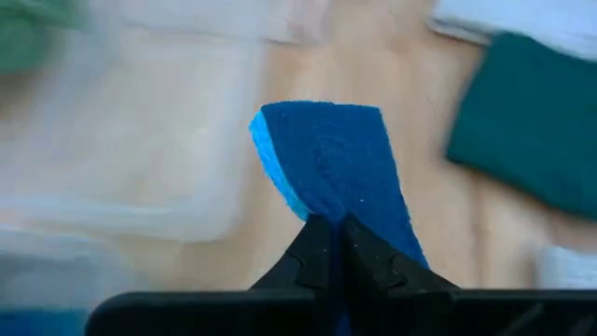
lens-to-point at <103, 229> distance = 22.2 cm
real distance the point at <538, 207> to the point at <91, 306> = 31.7 cm
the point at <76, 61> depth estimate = 28.9 cm
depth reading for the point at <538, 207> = 22.0 cm
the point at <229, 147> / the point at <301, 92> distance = 7.9 cm
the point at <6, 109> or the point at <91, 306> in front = the point at <91, 306>
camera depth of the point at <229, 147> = 24.9 cm
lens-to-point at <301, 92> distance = 26.7 cm
